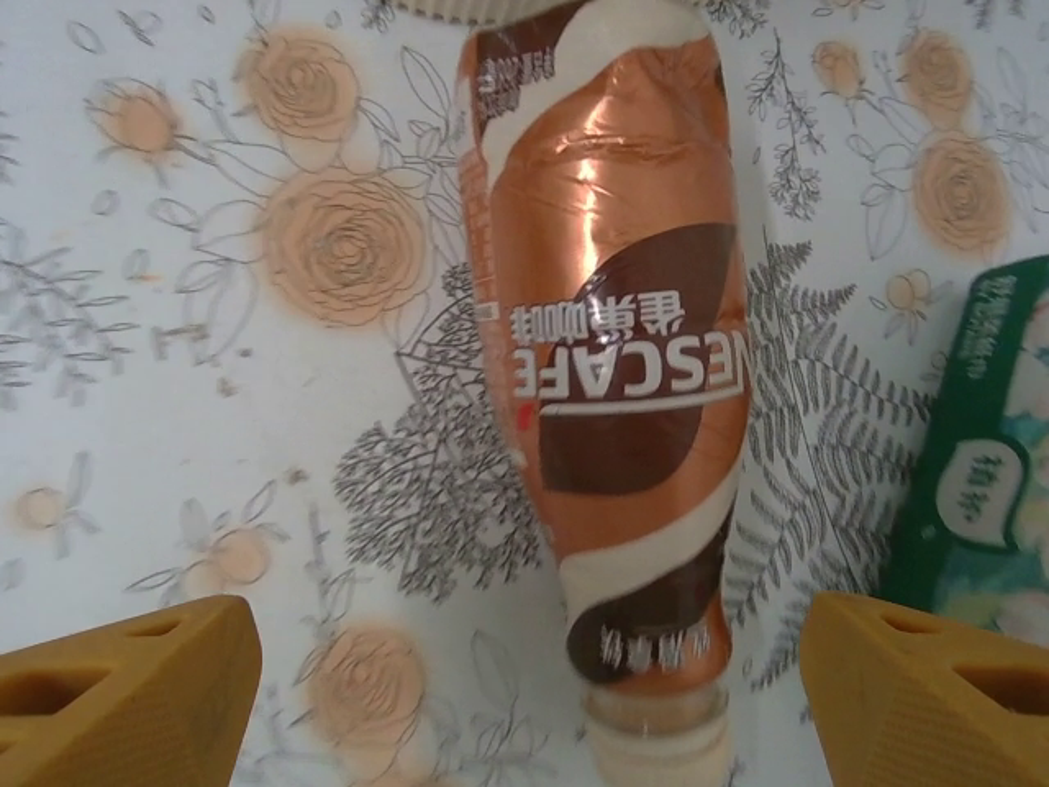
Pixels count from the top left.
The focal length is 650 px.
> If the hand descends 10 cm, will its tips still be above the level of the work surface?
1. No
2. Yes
1
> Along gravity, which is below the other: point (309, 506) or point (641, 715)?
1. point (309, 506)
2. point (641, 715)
1
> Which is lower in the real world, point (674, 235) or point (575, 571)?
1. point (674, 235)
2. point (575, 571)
2
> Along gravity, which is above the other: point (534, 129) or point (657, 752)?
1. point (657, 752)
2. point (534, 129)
2
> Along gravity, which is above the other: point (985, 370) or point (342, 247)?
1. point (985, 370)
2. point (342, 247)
1
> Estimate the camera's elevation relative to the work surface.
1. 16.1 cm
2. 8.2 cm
1
